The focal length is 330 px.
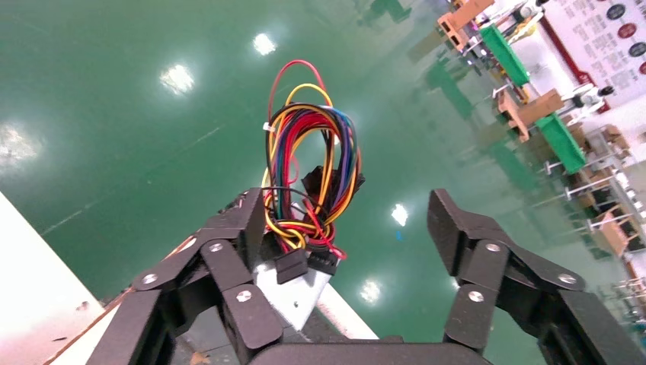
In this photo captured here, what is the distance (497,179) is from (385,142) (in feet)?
5.295

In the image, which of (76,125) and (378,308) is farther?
(378,308)

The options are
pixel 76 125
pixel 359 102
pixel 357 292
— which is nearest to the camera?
pixel 76 125

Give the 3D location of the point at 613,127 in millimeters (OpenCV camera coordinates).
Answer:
(3255, -665, 3712)

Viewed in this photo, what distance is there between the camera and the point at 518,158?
3.843m

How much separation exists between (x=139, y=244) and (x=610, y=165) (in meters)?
4.782

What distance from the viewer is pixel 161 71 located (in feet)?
4.782

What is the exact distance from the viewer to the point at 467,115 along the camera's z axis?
11.605ft

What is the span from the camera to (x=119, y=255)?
1052mm

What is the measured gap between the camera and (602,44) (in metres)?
3.530

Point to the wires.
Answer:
(308, 167)

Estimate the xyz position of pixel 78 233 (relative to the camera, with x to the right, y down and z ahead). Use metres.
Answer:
(-0.755, 0.144, 1.006)

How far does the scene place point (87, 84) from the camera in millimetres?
1220

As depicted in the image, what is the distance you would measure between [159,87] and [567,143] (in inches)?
156.15

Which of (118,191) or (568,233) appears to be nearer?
(118,191)

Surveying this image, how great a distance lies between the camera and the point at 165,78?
1454 mm

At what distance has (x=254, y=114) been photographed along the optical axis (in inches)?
67.69

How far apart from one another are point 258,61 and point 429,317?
1803mm
